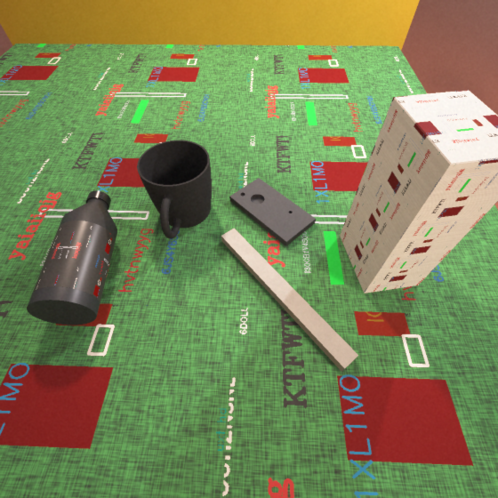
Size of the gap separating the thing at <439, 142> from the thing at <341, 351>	7.0cm
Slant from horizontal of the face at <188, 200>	86°
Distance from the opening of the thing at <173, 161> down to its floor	8.2cm
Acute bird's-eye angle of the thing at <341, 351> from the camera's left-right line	52°
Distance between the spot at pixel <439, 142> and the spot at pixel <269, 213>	24.4cm
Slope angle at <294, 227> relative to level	1°
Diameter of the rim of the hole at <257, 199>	2.1cm
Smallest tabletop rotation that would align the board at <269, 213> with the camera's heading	42°
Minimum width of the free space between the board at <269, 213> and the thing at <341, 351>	3.8cm
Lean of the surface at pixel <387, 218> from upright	0°
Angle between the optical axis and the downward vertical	35°
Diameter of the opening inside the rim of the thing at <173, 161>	8.9cm
